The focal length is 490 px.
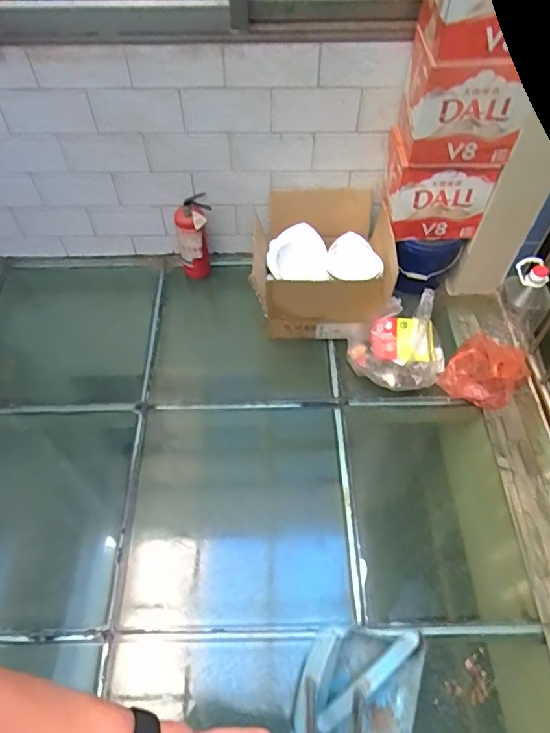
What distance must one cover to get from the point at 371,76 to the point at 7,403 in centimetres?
164.4

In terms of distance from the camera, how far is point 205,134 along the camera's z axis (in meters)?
1.666

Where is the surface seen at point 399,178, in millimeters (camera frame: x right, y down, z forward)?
(405, -612, 1613)

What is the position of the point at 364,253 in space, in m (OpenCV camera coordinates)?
(0.326, -0.409, 1.797)

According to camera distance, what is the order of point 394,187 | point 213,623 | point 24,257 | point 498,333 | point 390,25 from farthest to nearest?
point 24,257, point 498,333, point 394,187, point 390,25, point 213,623

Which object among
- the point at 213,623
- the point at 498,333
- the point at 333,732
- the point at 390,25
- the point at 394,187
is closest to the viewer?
the point at 333,732

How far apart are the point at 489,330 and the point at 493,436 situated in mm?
475

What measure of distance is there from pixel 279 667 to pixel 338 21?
5.871 ft

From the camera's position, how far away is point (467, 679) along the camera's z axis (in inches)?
48.51

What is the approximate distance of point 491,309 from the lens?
187.7 centimetres

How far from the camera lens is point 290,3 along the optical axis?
1418 millimetres

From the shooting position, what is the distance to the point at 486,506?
6.925 ft

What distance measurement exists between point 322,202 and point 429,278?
0.502 m

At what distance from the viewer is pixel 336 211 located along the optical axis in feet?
6.251

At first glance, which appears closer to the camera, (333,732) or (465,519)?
(333,732)

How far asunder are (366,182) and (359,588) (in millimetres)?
1379

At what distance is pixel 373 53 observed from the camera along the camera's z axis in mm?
1501

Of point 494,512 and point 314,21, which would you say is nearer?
point 314,21

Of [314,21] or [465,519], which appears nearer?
[314,21]

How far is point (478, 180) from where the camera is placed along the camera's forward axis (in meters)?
1.584

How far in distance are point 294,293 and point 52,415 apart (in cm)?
93.8

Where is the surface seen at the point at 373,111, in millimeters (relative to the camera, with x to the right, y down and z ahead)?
(328, -847, 1643)

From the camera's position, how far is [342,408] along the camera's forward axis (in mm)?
1684
